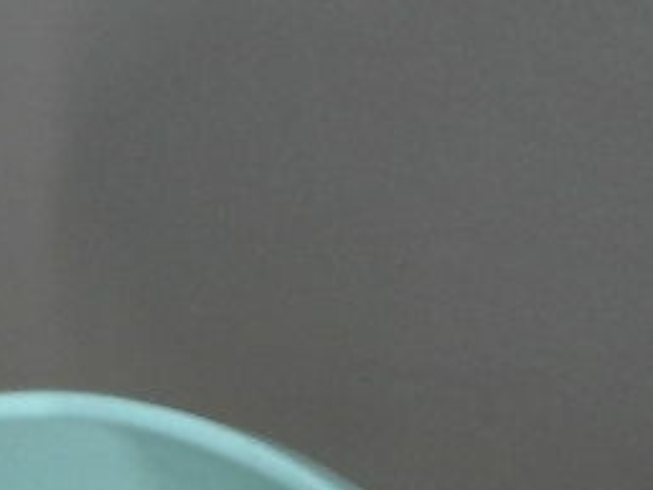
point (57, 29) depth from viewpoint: 351mm.
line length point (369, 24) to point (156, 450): 147mm.
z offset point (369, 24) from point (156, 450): 103mm.
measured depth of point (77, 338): 344mm.
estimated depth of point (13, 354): 351mm.
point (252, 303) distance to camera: 325mm.
